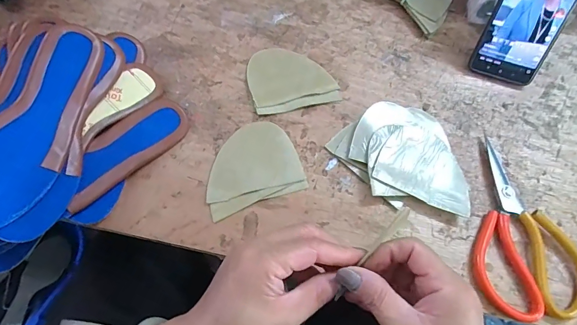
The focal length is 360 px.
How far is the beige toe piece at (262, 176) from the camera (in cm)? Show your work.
Edges: (205, 201), (302, 165)
Physical size ~ 11.2 cm
Size in the image = sqrt((302 - 205)**2 + (201 - 165)**2) = 103 px
Depth = focal length * physical size / size in the image = 360 * 11.2 / 103 = 39.1 cm
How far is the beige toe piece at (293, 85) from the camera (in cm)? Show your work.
Edges: (246, 82), (337, 83)
Physical size ~ 11.3 cm
Size in the image = sqrt((337 - 246)**2 + (83 - 82)**2) = 91 px
Depth = focal length * physical size / size in the image = 360 * 11.3 / 91 = 44.7 cm
